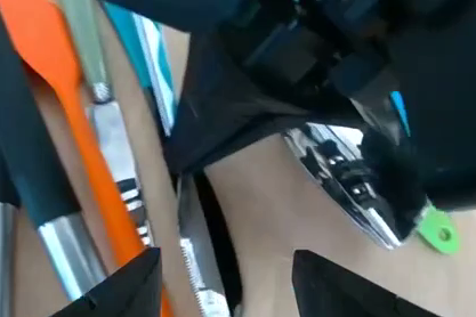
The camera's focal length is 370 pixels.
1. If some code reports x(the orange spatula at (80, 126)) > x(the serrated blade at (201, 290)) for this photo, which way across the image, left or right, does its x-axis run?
left
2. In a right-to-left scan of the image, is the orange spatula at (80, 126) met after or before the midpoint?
after
